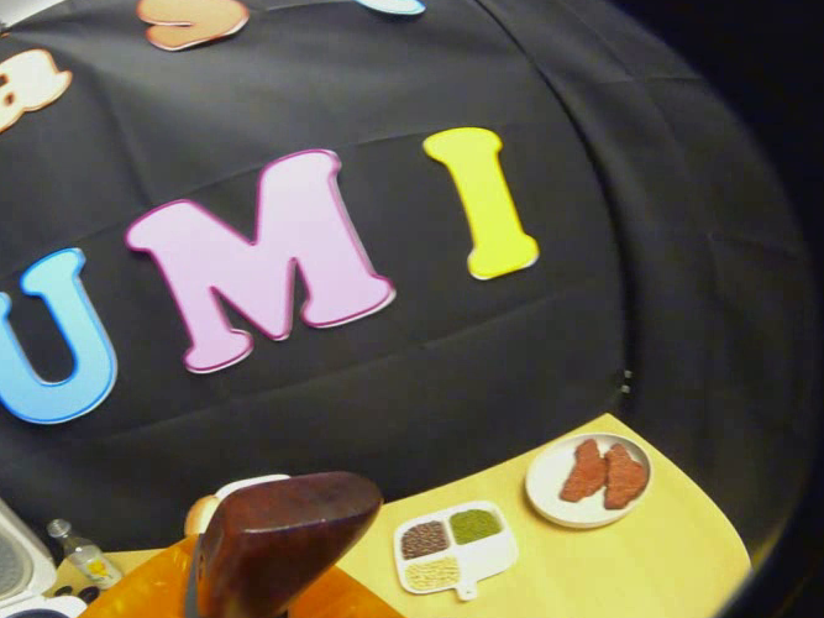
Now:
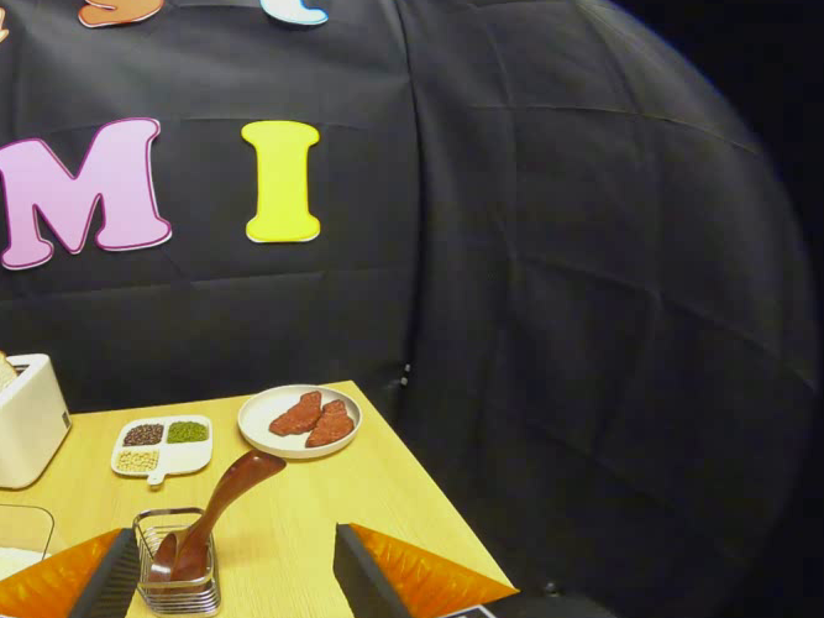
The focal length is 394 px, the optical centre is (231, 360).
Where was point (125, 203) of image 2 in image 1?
[328, 264]
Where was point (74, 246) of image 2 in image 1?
[278, 331]
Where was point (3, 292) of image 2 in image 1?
[195, 400]
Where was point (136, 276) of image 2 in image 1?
[358, 350]
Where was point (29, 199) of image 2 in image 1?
[201, 281]
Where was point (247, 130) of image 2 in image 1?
[429, 146]
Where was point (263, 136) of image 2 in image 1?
[449, 150]
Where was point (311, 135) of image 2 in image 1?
[493, 140]
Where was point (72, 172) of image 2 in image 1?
[247, 236]
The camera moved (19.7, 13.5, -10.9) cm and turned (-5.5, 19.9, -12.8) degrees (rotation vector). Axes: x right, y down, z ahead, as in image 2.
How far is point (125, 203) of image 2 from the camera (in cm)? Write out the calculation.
Match in image 1: (328, 264)
Lens distortion: too large to triangulate
Depth by eye ~ 69.1 cm
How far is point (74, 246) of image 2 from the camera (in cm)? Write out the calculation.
Match in image 1: (278, 331)
Lens distortion: too large to triangulate
Depth by eye ~ 70.4 cm
